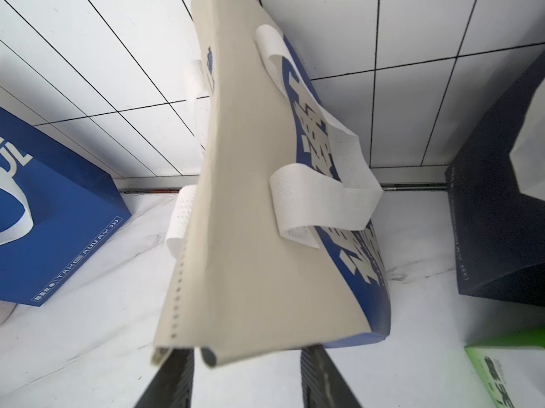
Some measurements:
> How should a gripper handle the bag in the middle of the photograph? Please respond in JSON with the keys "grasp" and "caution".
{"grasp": "Close gently on the upper rim or on the white handles, then lift straight up.", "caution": "Avoid squeezing or pulling sharply, as the paper may crease or tear."}
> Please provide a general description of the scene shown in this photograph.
Several paper carrier bags stand on a white, marble-patterned surface in front of a wall of white tiles with dark grout lines. The bag in the middle is seen from above, close to the dark tips of a gripper, and a green and white item is partly visible at the lower right.
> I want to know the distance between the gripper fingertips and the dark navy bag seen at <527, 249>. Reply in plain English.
About 17 centimeters from the dark navy bag seen at <527, 249>.
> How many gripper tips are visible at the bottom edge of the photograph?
Two gripper tips.
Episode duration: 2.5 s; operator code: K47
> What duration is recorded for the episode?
The recorded episode duration is 2.5 s.
